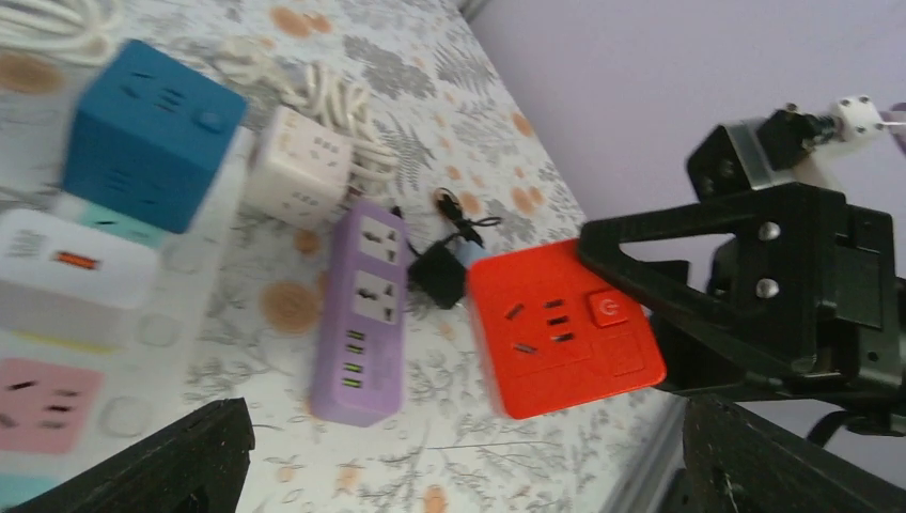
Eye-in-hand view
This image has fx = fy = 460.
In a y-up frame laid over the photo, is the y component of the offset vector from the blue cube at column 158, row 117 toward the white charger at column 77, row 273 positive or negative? negative
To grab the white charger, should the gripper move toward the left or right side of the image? left
